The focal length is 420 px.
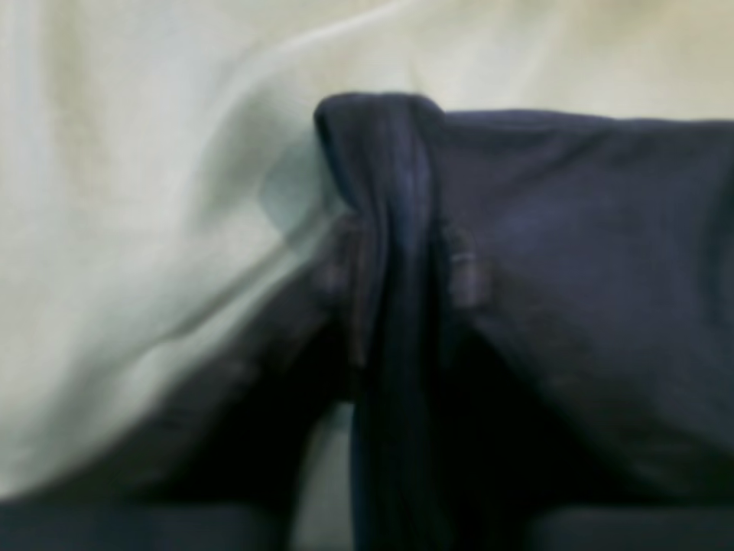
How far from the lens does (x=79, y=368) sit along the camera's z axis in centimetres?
13.7

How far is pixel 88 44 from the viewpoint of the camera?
0.155 m

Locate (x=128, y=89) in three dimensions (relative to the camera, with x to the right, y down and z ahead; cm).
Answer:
(-8.2, -6.5, 15.2)

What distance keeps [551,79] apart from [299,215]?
0.105 meters

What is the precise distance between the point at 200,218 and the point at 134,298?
32mm

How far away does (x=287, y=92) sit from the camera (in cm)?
15.0

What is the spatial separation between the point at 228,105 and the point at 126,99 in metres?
0.035

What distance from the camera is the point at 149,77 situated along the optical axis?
0.153 m

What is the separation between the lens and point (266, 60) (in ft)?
0.501

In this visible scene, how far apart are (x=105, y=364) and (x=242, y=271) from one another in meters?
0.050

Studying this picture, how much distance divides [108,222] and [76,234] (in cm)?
1.1

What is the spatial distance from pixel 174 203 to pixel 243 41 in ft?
0.210

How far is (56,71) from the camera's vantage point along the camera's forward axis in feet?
0.503

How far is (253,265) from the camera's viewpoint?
139mm

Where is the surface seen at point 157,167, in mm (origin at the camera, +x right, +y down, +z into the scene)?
(-71, -36, 148)

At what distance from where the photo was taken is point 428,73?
0.496 ft

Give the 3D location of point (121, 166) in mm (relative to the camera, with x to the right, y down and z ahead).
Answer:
(-82, -37, 148)

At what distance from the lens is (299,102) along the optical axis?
149 millimetres
